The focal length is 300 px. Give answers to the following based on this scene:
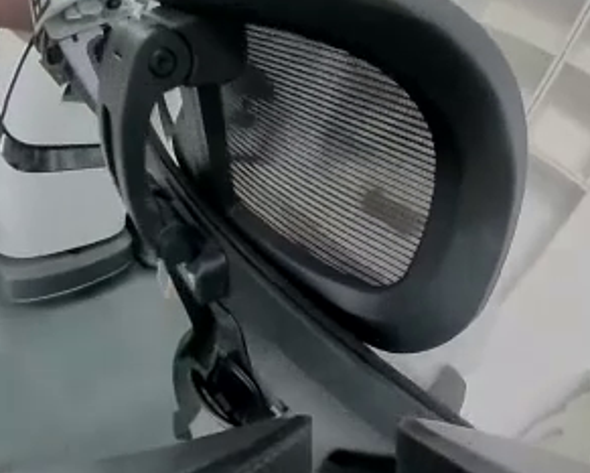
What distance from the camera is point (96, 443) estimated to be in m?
0.765

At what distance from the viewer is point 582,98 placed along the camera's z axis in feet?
2.437

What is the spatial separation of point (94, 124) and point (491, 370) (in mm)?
1729

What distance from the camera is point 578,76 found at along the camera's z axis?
0.676 meters

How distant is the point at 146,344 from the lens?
1.136 m

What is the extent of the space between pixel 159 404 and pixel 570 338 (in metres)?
1.493

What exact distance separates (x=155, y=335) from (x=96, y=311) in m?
0.281

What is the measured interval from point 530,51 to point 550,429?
4.871 ft

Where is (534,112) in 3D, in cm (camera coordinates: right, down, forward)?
(72.5, -41.9, 76.2)

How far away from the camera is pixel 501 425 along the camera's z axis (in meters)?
1.033

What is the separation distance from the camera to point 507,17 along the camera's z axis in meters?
0.910

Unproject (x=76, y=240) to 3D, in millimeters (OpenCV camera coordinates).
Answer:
(-883, -4, 1152)

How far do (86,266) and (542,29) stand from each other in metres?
2.039

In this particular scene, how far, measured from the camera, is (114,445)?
0.781 metres

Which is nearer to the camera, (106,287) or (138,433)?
(138,433)

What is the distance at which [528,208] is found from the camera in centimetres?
93.1

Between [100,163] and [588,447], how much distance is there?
6.651 feet

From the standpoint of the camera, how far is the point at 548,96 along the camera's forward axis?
0.812 metres

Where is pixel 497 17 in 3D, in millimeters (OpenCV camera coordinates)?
(745, -905, 932)
